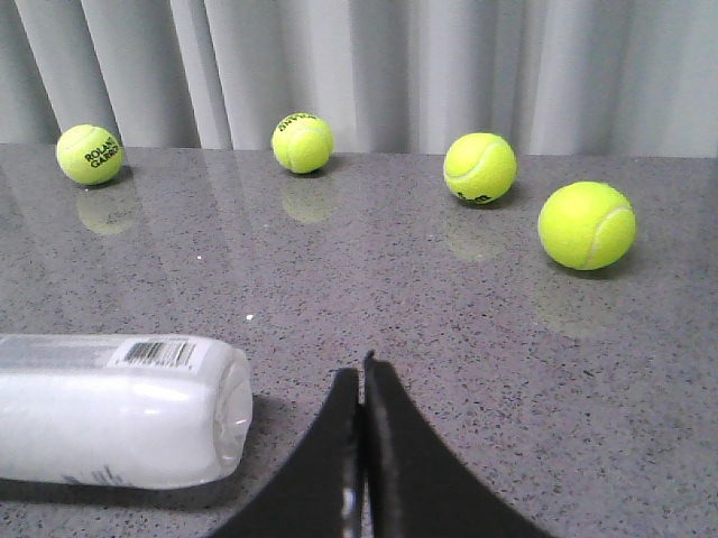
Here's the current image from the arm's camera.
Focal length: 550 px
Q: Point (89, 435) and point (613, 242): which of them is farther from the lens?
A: point (613, 242)
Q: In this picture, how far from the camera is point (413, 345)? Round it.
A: ~0.37 m
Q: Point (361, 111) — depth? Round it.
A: ~0.66 m
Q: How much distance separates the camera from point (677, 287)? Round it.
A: ~0.40 m
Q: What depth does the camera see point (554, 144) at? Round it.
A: ~0.64 m
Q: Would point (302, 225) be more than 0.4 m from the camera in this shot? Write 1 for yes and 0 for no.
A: 1
